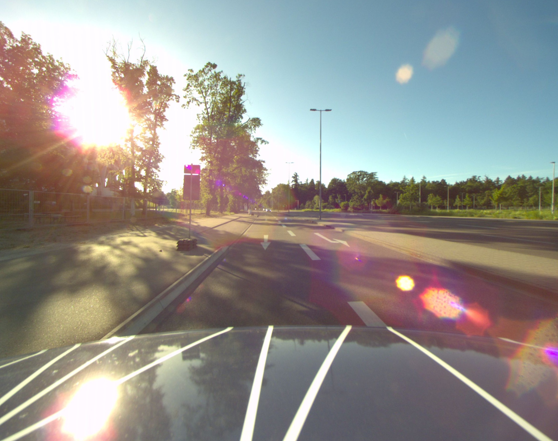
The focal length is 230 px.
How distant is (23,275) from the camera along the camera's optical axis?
4.98 metres

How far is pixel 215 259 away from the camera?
738cm

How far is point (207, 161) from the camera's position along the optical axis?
34668mm

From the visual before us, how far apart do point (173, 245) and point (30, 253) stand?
4.23 m

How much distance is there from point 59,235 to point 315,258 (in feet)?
38.6

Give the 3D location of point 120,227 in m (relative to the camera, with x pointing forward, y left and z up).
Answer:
(14.73, 10.38, -0.44)

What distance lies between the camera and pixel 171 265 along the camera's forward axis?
629 centimetres

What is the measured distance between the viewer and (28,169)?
68.1 ft

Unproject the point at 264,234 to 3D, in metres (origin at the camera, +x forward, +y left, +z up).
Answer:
(14.76, 0.94, -0.88)

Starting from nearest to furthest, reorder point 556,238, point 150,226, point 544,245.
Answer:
point 544,245, point 556,238, point 150,226

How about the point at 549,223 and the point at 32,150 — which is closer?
the point at 549,223

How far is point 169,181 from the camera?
27363 millimetres

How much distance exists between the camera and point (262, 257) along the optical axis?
26.1ft

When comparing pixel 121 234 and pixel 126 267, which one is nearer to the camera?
pixel 126 267

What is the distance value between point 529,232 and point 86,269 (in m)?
19.9

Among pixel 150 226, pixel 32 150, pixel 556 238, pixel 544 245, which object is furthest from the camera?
pixel 32 150

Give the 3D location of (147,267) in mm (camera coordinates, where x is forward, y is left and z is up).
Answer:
(5933, 3415, -1213)

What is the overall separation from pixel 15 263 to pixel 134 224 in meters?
12.1

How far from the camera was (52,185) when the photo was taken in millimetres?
25017

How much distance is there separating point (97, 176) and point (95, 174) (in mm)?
2285

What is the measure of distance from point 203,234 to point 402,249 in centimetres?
1050

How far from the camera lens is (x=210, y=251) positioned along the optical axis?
27.2ft

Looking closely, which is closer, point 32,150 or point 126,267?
point 126,267
